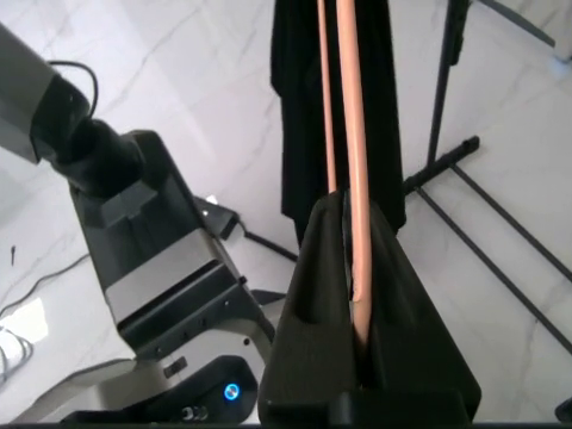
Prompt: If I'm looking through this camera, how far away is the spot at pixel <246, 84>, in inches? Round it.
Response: about 65 in

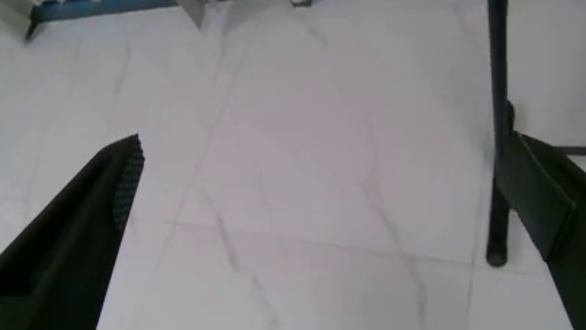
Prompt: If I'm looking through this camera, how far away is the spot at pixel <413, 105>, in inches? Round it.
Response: about 51 in

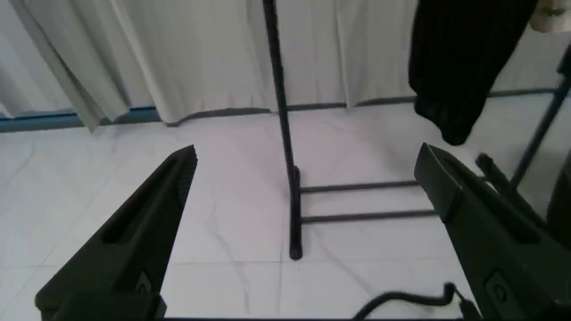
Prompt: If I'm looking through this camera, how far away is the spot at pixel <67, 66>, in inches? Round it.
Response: about 50 in

